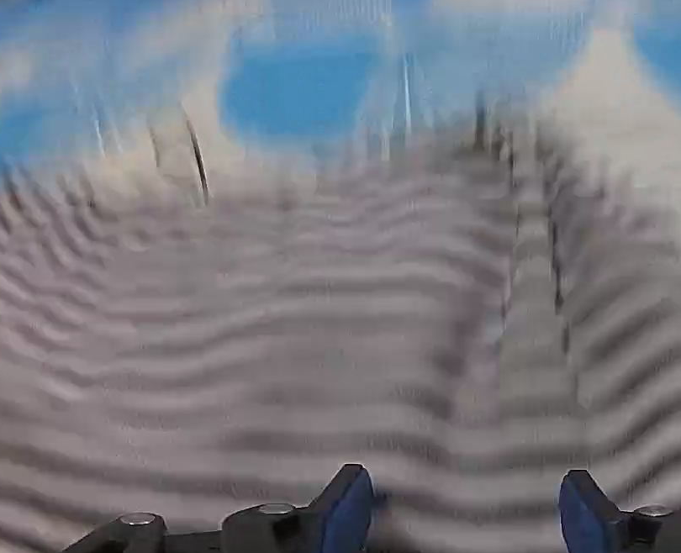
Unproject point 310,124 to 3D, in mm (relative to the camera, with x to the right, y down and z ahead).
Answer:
(-21, -95, 392)

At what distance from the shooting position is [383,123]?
37.4cm

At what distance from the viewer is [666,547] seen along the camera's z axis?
7.4 centimetres

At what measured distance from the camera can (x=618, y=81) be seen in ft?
1.132

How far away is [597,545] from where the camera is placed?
89 millimetres

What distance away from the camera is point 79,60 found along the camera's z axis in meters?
0.585

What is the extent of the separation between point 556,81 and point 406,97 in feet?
0.305

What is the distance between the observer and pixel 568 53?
0.375 meters

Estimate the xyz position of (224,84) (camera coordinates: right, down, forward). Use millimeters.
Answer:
(-91, -145, 459)

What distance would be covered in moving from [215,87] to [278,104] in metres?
0.072

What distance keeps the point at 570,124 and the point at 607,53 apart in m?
0.083

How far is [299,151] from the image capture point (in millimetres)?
376

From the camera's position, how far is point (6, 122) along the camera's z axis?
551 millimetres

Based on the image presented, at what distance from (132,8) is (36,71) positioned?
0.408 ft
